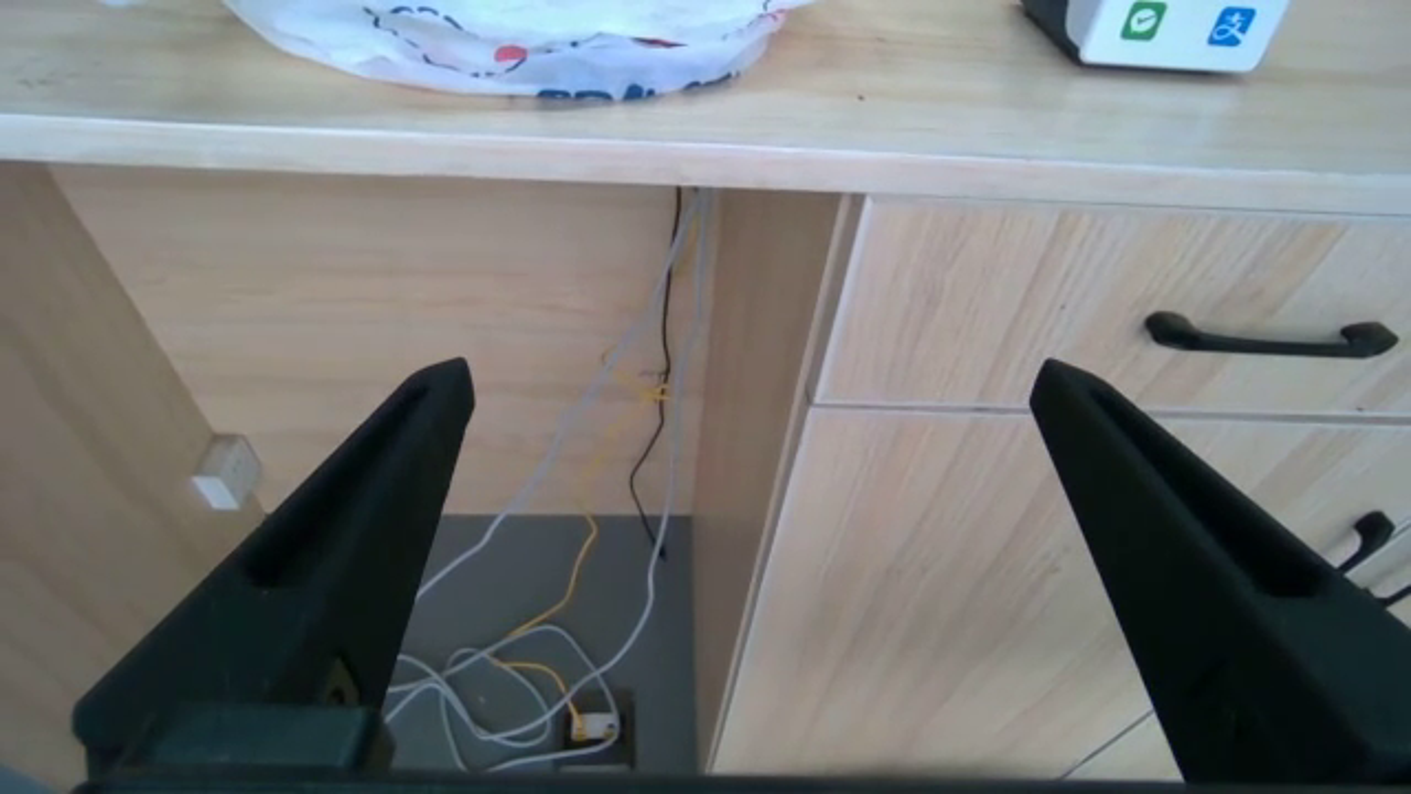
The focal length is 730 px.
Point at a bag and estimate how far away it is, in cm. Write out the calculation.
Pixel: (532, 47)
Endpoints: (283, 49), (763, 49)
Span in pixels = 763 − 283 = 480 px
Actual span ≈ 20.5 cm
Distance from the camera = focal length × actual span / span in pixels = 730 × 20.5 / 480 = 31.2 cm
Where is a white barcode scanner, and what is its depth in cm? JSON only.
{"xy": [1149, 34], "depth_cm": 33.9}
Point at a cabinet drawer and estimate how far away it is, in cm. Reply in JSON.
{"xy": [993, 287], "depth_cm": 34.3}
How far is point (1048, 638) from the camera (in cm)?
59.9
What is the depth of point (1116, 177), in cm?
30.8
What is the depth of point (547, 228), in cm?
84.2
